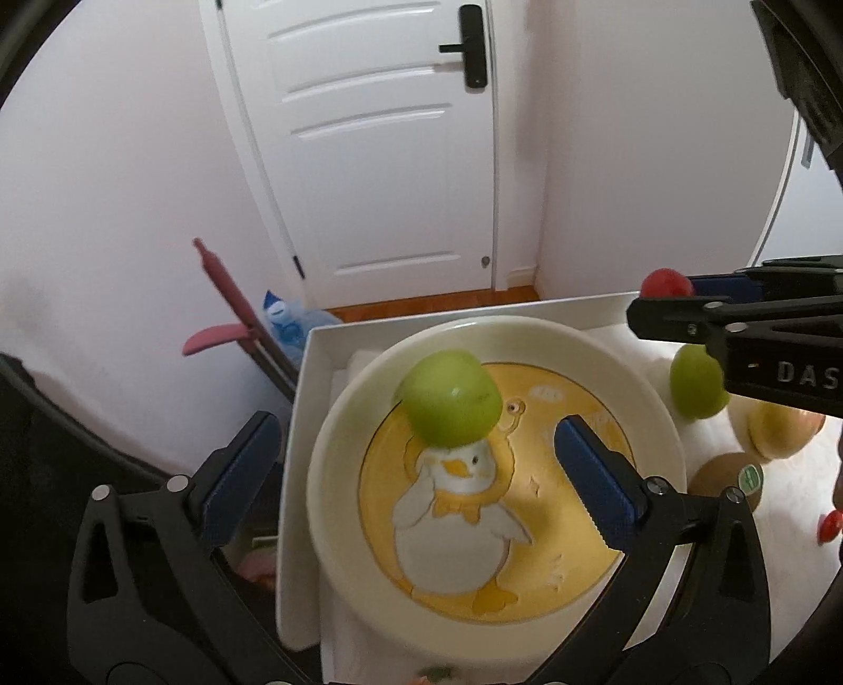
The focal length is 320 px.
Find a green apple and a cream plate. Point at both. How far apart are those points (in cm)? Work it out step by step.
Green apple: at (452, 400), depth ~ 14.9 cm
Cream plate: at (472, 555), depth ~ 13.2 cm
Gap in the image plane ~ 8.2 cm
Depth gap = 14.9 - 13.2 = 1.7 cm
Total distance = sqrt(gap in the image plane**2 + depth gap**2) = sqrt(8.2**2 + 1.7**2) = 8.4 cm
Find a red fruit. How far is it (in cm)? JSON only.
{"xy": [665, 281], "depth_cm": 11.6}
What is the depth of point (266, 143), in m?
0.81
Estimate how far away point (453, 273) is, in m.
1.28
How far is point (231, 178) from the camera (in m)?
0.78
